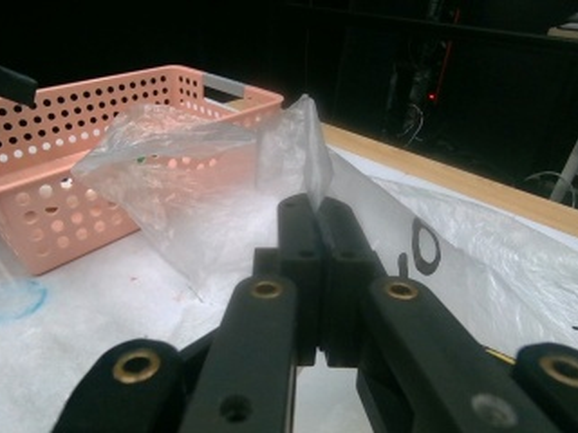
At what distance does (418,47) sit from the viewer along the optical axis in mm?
1844

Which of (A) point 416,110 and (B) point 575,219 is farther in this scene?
(A) point 416,110

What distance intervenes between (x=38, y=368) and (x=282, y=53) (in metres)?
1.393

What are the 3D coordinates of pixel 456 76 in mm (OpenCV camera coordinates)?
(761, -639, 1803)

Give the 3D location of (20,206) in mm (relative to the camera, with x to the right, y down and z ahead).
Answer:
(-183, -7, 262)

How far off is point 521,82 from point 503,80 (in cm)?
8.2

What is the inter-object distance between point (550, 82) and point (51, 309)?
1.725 metres

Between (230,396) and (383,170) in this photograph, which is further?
(383,170)

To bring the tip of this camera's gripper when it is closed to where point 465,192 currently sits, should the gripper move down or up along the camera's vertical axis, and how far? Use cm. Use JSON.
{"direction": "up", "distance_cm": 3.5}

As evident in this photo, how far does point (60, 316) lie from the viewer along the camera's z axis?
26.6 centimetres

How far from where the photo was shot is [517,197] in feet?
1.500

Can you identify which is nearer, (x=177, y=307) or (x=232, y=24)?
(x=177, y=307)

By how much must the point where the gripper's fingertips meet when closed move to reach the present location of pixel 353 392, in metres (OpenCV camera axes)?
(0.030, 0.091, 0.106)

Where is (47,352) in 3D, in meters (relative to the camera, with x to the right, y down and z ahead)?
(-0.151, 0.086, 0.241)

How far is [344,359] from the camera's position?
0.083 meters

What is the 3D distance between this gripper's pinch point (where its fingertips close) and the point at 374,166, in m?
0.384

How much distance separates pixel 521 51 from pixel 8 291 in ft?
3.547

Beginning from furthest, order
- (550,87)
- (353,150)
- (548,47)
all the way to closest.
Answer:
(550,87)
(548,47)
(353,150)

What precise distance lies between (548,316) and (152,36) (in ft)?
3.702

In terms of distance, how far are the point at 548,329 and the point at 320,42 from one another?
4.755ft

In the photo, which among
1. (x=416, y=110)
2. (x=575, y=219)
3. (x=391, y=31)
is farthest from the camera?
(x=416, y=110)

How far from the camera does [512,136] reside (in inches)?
64.11

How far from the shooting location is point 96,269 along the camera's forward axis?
0.307 meters

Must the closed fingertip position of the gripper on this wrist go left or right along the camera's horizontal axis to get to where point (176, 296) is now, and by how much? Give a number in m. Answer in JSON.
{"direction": "left", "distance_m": 0.089}

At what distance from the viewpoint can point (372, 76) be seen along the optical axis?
1.617 metres

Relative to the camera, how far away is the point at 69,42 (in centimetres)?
91.6

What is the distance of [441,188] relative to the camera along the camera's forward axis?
0.440 m
